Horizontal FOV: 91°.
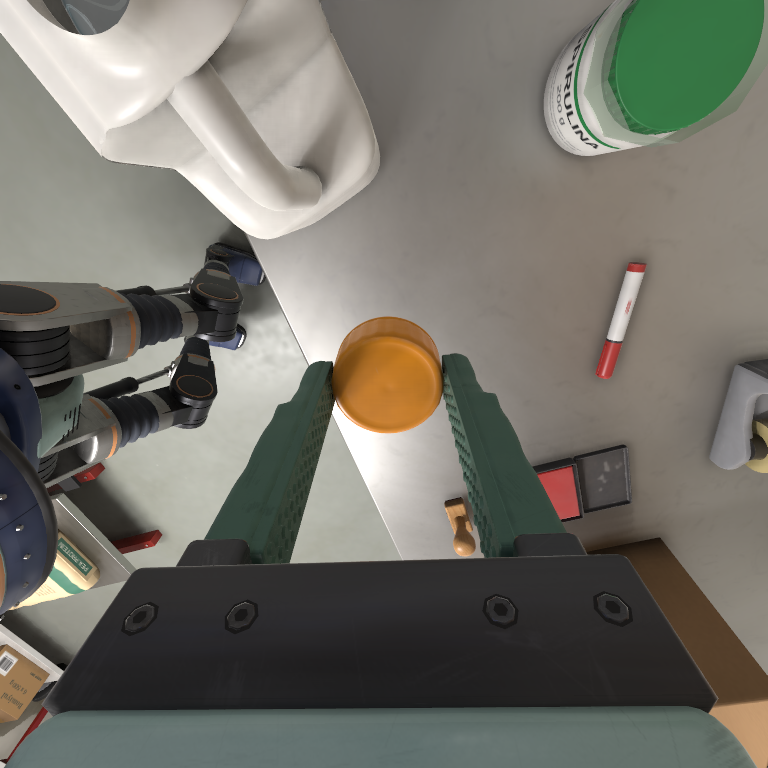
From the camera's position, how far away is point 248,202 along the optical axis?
265mm

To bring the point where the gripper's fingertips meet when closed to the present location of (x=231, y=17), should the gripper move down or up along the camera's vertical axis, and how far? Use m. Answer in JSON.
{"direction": "up", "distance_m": 0.134}

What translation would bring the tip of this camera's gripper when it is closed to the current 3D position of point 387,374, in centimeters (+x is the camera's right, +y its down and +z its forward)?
(0.0, 0.0, -1.8)

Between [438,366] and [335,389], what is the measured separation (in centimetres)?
4.3

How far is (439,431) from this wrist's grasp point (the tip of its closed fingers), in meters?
0.36

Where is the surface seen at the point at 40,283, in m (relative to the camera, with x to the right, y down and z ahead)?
(-0.552, -0.161, 0.599)

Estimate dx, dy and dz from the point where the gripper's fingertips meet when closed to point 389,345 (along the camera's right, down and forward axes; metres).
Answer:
(0.000, -0.011, -0.023)

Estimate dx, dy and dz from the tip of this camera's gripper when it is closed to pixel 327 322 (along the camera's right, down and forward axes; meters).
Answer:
(-0.070, -0.070, 0.281)

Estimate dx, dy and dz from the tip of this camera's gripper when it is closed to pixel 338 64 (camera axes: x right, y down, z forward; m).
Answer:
(-0.029, -0.187, 0.056)

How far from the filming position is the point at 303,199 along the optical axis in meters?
0.22

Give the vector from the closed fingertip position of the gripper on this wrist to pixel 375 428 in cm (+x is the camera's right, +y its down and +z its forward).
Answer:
(-0.6, 2.4, -0.6)

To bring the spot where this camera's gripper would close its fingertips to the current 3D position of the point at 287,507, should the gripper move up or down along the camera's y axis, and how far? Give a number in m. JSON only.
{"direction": "down", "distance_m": 0.035}

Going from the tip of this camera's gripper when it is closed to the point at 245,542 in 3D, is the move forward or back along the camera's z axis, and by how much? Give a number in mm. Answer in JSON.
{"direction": "back", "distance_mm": 92}

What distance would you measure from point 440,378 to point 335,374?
0.04 m

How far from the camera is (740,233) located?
1.296 ft

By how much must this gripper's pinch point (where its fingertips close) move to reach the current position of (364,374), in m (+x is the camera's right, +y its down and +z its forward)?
(-0.010, 0.000, -0.017)

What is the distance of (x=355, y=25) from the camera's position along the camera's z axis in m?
0.33

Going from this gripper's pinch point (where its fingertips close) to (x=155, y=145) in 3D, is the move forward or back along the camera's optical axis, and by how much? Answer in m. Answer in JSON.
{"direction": "forward", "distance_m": 0.027}

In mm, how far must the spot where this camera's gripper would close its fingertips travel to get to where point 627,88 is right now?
262

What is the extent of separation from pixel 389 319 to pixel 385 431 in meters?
0.05
